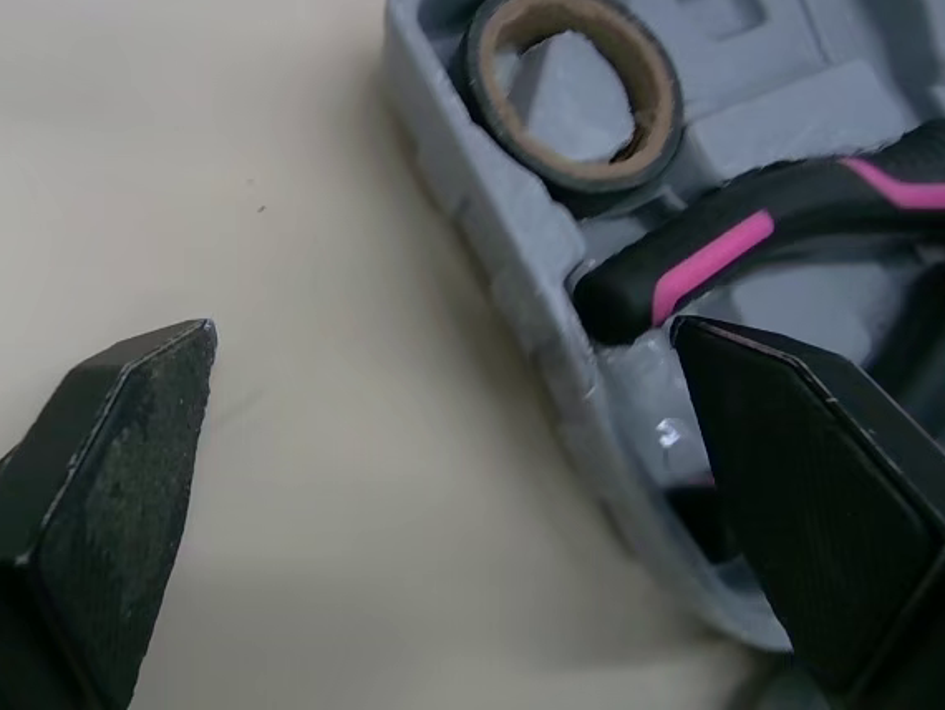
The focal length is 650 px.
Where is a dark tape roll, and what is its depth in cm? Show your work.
Position in the image: (572, 82)
Edges: (487, 0), (660, 173)
Span in pixels = √((660 − 487)² + (173 − 0)²) = 245 px
True span ≈ 4.1 cm
Depth = focal length × true span / span in pixels = 650 × 4.1 / 245 = 10.9 cm
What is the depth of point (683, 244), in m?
0.100
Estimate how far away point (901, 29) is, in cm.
13.8
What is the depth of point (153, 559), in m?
0.073
